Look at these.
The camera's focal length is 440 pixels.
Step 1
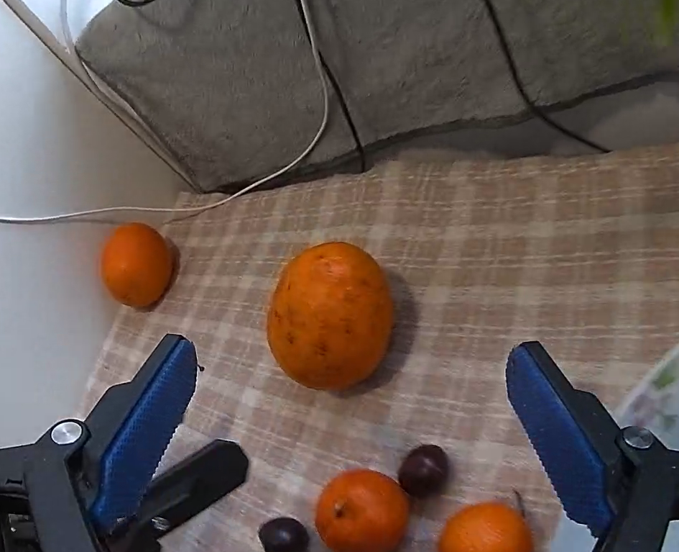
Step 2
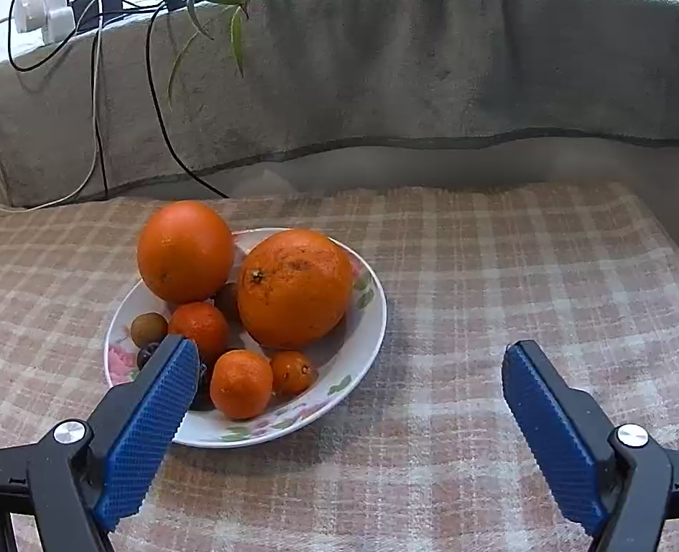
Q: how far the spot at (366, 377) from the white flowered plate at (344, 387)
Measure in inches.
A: 1.6 inches
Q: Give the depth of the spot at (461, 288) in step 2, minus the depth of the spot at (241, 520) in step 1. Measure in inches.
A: 3.6 inches
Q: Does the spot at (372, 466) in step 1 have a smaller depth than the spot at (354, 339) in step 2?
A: Yes
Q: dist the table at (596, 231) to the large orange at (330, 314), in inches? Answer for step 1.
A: 5.3 inches
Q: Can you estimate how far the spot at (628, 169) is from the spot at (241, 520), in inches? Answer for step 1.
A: 11.1 inches
